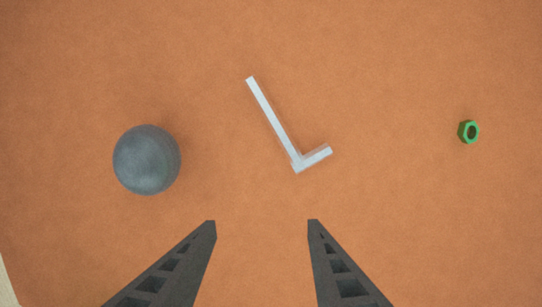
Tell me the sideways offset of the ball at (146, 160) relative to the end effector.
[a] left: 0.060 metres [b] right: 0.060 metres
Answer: a
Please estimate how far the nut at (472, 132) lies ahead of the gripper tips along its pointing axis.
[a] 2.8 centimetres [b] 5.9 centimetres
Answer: b
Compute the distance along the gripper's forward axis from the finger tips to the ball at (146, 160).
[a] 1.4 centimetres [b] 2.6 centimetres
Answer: a
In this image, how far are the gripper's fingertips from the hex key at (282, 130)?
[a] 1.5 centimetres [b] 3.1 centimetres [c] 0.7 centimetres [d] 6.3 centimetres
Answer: d
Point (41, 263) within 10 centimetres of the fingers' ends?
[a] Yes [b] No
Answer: b
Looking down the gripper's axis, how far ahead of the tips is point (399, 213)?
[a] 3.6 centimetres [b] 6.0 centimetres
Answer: b
